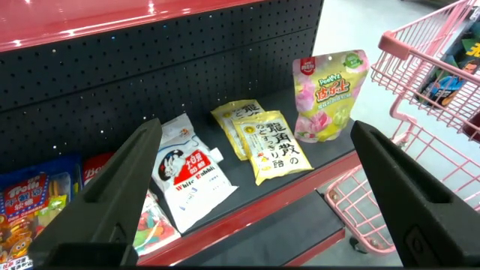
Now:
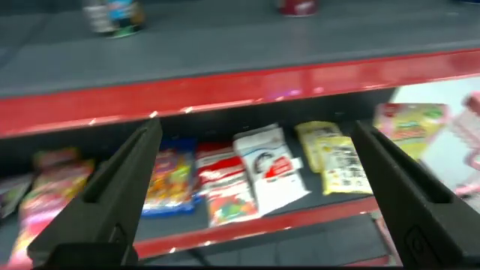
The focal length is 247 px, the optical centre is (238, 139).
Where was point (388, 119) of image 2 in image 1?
[307, 78]
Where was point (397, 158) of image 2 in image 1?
on the gripper
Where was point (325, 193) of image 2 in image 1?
[258, 182]
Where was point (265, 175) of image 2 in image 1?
[177, 180]
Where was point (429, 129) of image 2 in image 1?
[351, 81]
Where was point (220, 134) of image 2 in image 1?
[117, 140]
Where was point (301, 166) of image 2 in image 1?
[221, 157]
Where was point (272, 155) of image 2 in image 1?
[182, 152]
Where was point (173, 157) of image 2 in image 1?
[42, 189]
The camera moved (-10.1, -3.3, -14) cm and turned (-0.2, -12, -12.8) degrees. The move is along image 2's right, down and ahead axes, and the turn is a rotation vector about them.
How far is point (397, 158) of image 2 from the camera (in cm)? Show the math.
Same point in image 1: it moves with the camera, so can't triangulate
Depth ≈ 9.7 cm
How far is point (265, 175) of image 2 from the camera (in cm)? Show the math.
Same point in image 1: (177, 180)
Lens distortion: small
Without the rotation = (177, 180) rotated by (0.2, 12, 12.8) degrees = (222, 169)
Parallax in x = 222 - 265 = -43 px
Pixels from centre = 222 - 238 = -16 px
Depth = (focal length × move right - pixels from centre × move ahead) / parallax = (247 × (-10.1) - (-16) × (-14)) / (-43) = (-2494.7 - 224) / (-43) = -2718.7 / (-43) = 63.2 cm
